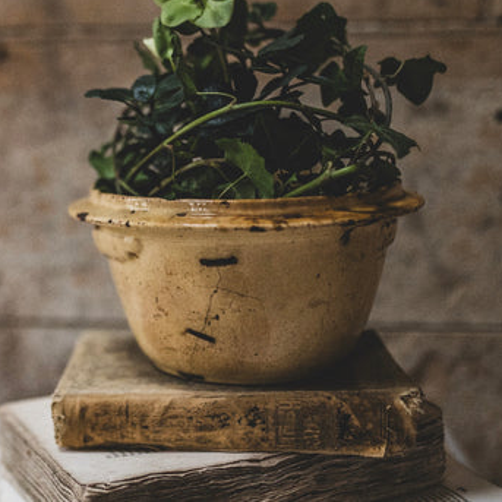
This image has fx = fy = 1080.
The real width of the plant stem @ (221, 113) is roughly 0.004 m.
The distance of the ivy leaf @ (382, 133) from the potted plant @ (249, 183) is about 0.073 m.
